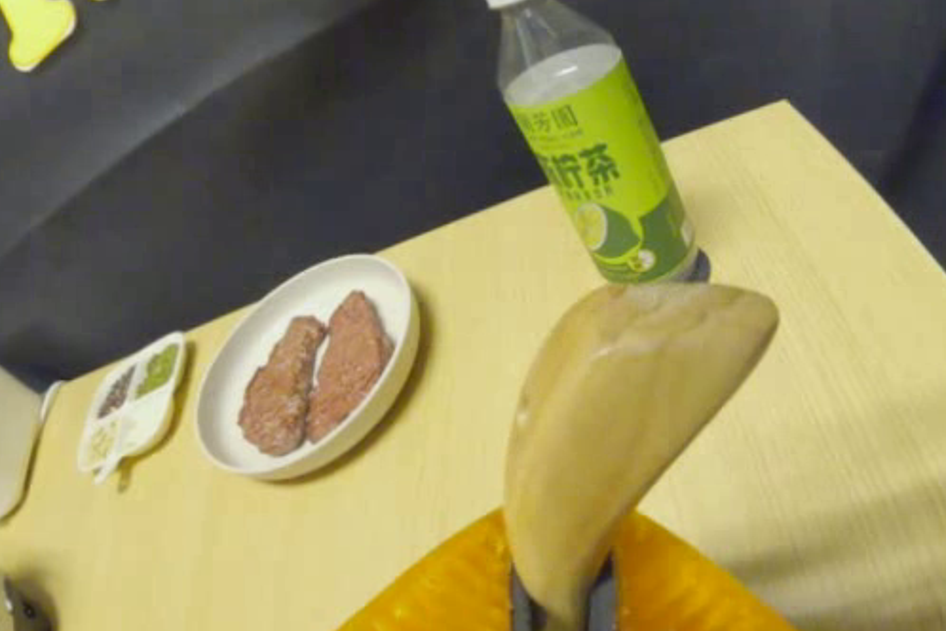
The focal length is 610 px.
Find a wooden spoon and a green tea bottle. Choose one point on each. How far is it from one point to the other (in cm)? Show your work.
Wooden spoon: pixel (616, 428), depth ≈ 8.6 cm
Green tea bottle: pixel (589, 143), depth ≈ 26.9 cm
Difference across the image ≈ 9.1 cm
Depth difference = 26.9 − 8.6 = 18.3 cm
Total distance = √(difference across the image² + depth difference²) = √(9.1² + 18.3²) = 20.4 cm
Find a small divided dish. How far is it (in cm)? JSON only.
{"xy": [132, 409], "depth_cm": 48.6}
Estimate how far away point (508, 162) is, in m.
0.636
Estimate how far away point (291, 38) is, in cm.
52.3
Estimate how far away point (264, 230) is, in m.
0.656
